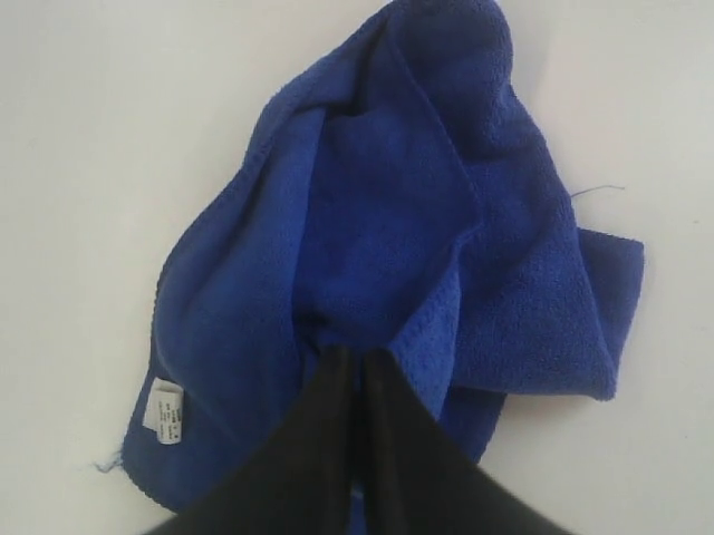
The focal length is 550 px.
<question>Tell me the distance from the camera to the spot at (242, 70). Reply in plain English.</question>
<answer>The spot at (242, 70) appears at a camera distance of 11.9 inches.</answer>
<question>For this photo, is the spot at (449, 444) or the spot at (176, 463) closer to the camera? Reply in plain English.</question>
<answer>Measured from the camera, the closer of the spot at (449, 444) and the spot at (176, 463) is the spot at (449, 444).</answer>
<question>Which is the closer of the two, the spot at (613, 400) or the spot at (89, 122)? Reply in plain English.</question>
<answer>The nearer to the camera, of the spot at (613, 400) and the spot at (89, 122), is the spot at (613, 400).</answer>
<question>Looking at this photo, what's the depth of the spot at (52, 443)? Reply in plain English.</question>
<answer>The range from the camera to the spot at (52, 443) is 10.6 inches.</answer>
<question>Now find how far the spot at (613, 400) is from the spot at (176, 463). Reply in plain English.</question>
<answer>In the real scene, the spot at (176, 463) and the spot at (613, 400) are separated by 7.5 inches, point to point.</answer>
<question>What's the camera's distance to the spot at (327, 142)? Reply in plain English.</question>
<answer>The spot at (327, 142) appears at a camera distance of 10.1 inches.</answer>
<question>Estimate the distance that separates the spot at (52, 443) and the spot at (89, 122). Reply in plain English.</question>
<answer>The actual distance between the spot at (52, 443) and the spot at (89, 122) is close to 6.7 inches.</answer>
<question>How far is it from the spot at (449, 444) over to the spot at (327, 142)? Reply in plain English.</question>
<answer>The 3D distance between the spot at (449, 444) and the spot at (327, 142) comes to 7.6 inches.</answer>
